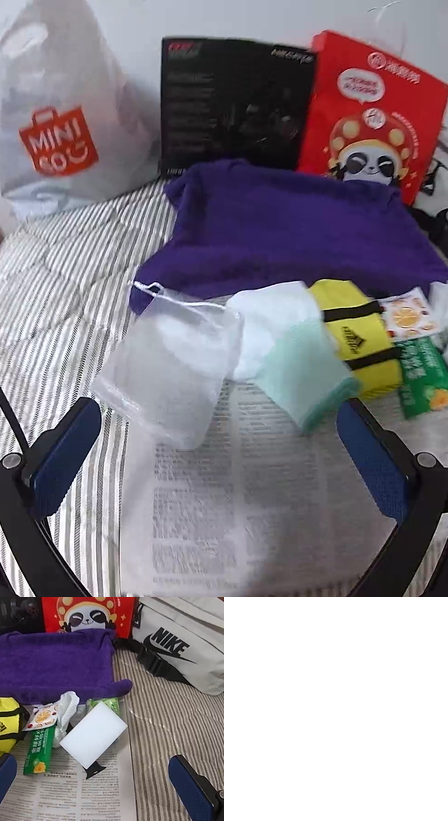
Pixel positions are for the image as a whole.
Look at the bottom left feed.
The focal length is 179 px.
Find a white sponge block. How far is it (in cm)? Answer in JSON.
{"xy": [95, 733], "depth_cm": 23.3}
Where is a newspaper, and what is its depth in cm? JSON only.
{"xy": [60, 805], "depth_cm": 20.5}
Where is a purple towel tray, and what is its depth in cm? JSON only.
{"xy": [43, 663], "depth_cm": 39.9}
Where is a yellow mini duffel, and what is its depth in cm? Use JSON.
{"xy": [1, 730], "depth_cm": 25.8}
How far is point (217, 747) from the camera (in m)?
0.263
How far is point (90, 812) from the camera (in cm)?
20.0
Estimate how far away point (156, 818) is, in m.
0.194
